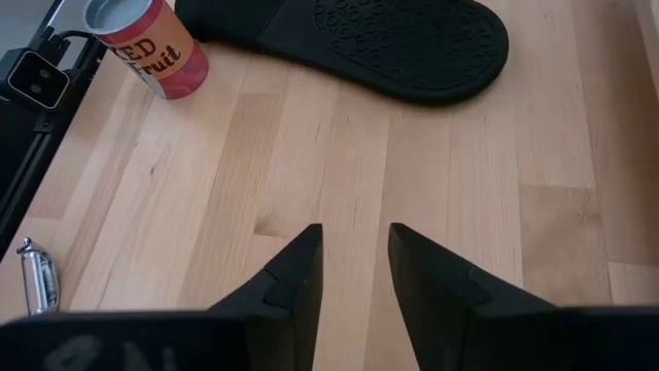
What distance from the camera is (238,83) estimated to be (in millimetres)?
317

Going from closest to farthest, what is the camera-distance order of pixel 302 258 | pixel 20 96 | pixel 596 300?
pixel 302 258, pixel 596 300, pixel 20 96

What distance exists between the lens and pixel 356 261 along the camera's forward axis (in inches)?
9.12

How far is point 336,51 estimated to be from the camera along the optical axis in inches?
11.52

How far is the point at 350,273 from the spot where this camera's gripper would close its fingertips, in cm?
12.7

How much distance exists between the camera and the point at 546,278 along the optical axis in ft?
0.67

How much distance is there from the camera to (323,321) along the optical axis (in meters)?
0.22

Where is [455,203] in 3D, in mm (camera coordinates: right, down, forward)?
(89, 12, 234)

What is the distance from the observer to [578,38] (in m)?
0.27

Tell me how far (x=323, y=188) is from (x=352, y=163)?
1.17 inches

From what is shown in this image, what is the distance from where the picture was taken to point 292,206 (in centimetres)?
25.7

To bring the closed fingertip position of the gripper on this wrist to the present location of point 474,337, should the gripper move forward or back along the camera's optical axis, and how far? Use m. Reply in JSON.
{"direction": "back", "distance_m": 0.050}

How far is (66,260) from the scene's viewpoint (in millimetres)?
278

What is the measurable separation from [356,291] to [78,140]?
0.31 meters

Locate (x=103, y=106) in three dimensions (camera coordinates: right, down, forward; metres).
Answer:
(-0.231, -0.082, 0.343)

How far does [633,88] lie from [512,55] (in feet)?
0.28

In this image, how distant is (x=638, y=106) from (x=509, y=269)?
0.501ft

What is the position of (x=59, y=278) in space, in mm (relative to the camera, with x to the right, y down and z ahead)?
(-220, 76, 273)

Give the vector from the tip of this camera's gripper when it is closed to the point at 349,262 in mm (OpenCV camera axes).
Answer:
(5, 34, 123)

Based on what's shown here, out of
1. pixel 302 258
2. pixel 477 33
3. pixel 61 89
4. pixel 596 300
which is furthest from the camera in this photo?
pixel 61 89

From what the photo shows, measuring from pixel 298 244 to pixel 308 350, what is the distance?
25 millimetres

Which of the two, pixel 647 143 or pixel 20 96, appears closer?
pixel 647 143

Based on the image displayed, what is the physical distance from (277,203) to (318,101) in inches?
3.81

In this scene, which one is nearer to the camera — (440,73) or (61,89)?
(440,73)

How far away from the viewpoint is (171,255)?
261mm

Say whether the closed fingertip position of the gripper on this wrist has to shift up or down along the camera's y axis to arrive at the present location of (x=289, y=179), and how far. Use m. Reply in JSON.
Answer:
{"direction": "up", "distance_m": 0.024}

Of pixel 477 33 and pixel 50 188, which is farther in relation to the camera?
pixel 50 188
